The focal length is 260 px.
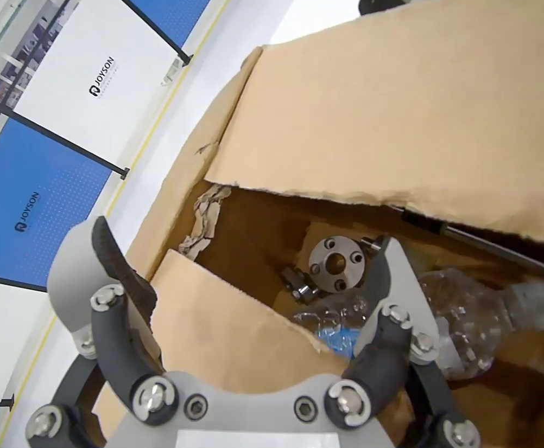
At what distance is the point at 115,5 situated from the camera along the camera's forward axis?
6.840 feet

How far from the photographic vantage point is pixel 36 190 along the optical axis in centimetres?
203.0

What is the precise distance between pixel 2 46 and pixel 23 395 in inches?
332.82

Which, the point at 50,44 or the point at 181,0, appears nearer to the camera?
the point at 50,44

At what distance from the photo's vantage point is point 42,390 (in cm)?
187.5

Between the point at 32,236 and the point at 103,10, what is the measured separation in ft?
6.932

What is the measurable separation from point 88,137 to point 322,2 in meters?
2.499

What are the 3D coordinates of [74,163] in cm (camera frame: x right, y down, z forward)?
(-180.1, -55.8, 218.1)

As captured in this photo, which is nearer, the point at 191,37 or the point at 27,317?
the point at 27,317

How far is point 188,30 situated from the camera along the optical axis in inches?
102.02

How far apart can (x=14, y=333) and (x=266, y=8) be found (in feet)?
12.244

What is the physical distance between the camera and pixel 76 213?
2.293m

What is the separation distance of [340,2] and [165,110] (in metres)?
2.509

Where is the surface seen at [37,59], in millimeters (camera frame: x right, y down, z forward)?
(-1939, -1375, 1877)

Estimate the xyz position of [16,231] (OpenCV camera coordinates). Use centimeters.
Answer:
(-223.8, 6.2, 199.9)

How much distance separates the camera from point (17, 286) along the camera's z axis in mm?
2092

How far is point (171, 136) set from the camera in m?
2.194

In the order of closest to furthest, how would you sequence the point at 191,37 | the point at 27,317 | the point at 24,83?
the point at 24,83
the point at 27,317
the point at 191,37

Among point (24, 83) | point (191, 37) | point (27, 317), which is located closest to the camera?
point (24, 83)

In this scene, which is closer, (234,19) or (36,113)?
(36,113)

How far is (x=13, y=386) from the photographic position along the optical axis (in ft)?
7.295

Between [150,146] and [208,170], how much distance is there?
8.399 feet

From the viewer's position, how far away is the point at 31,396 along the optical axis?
1953mm
